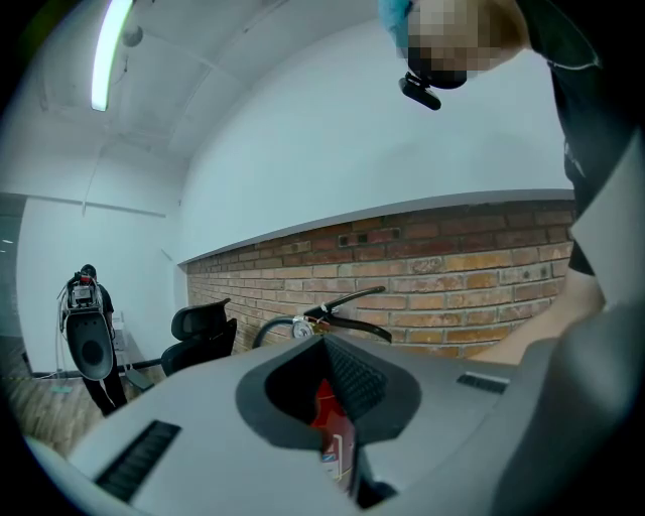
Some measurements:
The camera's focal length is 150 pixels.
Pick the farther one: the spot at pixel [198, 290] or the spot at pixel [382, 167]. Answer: Farther: the spot at pixel [198, 290]
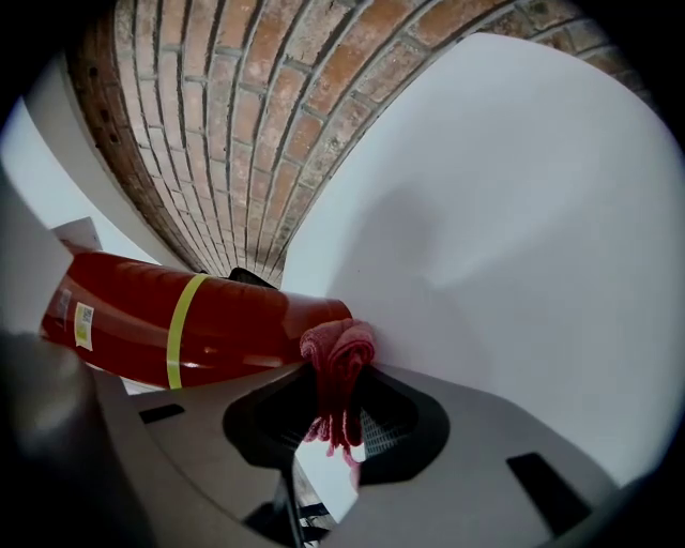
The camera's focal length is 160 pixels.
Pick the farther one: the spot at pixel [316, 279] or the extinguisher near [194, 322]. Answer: Farther: the spot at pixel [316, 279]
